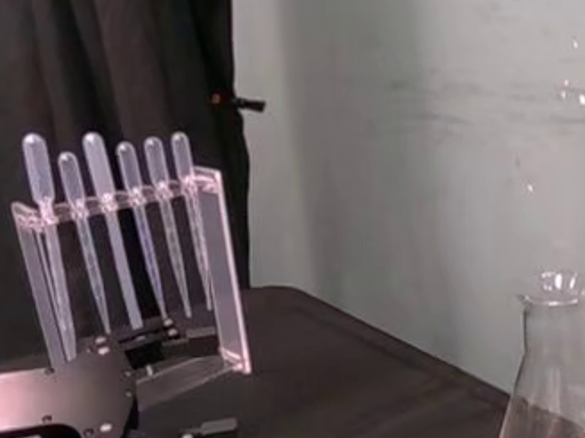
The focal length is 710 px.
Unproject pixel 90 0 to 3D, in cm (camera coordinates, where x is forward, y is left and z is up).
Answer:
(98.2, 26.2, 28.7)

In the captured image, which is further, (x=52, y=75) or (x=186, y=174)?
(x=52, y=75)

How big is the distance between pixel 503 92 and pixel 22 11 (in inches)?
27.57

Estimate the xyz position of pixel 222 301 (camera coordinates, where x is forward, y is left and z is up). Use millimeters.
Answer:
(663, 63, -77)

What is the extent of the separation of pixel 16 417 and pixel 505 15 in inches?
27.22

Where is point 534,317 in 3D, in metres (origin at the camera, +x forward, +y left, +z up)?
(0.375, -0.134, -0.054)

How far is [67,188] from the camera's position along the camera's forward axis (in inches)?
22.75

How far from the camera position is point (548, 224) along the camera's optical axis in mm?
843

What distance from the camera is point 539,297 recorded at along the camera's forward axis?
1.213 ft

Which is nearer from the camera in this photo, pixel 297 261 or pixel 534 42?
pixel 534 42

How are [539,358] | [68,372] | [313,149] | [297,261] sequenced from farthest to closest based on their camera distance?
[297,261], [313,149], [68,372], [539,358]

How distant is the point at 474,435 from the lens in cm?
50.9

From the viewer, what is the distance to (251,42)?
4.749ft

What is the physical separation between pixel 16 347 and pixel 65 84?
1.566 feet

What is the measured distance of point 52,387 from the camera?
406 millimetres

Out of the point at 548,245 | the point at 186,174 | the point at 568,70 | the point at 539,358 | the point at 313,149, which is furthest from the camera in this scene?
the point at 313,149

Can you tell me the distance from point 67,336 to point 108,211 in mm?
109

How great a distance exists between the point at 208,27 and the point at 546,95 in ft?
2.040

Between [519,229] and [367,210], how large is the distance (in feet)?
1.197

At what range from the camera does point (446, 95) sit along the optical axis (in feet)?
3.155

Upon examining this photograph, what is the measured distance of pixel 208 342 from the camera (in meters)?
0.457

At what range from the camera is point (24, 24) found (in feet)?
3.577
